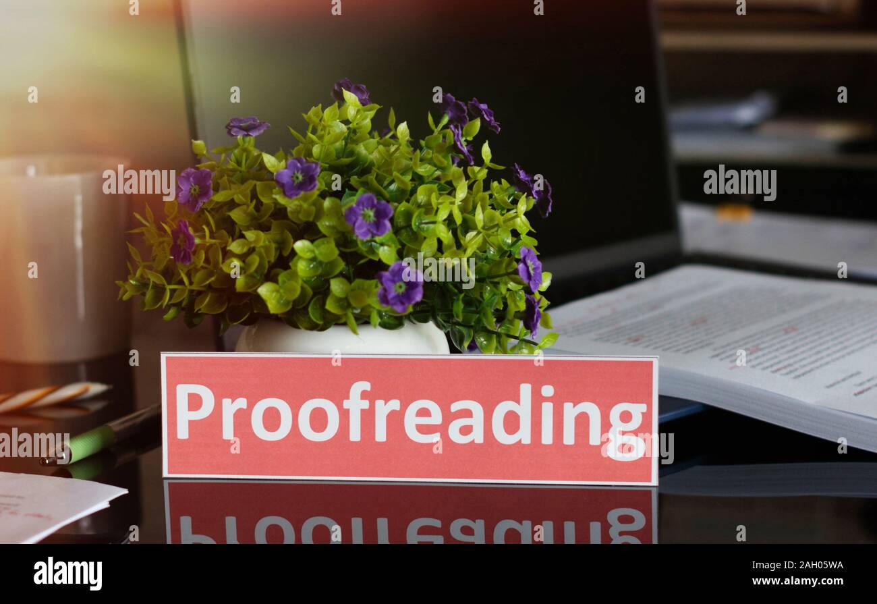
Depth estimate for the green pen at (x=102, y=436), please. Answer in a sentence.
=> The green pen at (x=102, y=436) has a depth from the camera of 61.3 cm.
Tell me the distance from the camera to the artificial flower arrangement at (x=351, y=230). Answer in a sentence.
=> The z-distance from the camera to the artificial flower arrangement at (x=351, y=230) is 55.8 cm.
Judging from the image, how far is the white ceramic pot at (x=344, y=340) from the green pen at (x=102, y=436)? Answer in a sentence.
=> The green pen at (x=102, y=436) lies at a distance from the white ceramic pot at (x=344, y=340) of about 12.5 cm.
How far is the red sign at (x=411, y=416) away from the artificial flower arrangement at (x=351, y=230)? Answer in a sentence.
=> Taking depth into account, the red sign at (x=411, y=416) and the artificial flower arrangement at (x=351, y=230) are 8.1 cm apart.
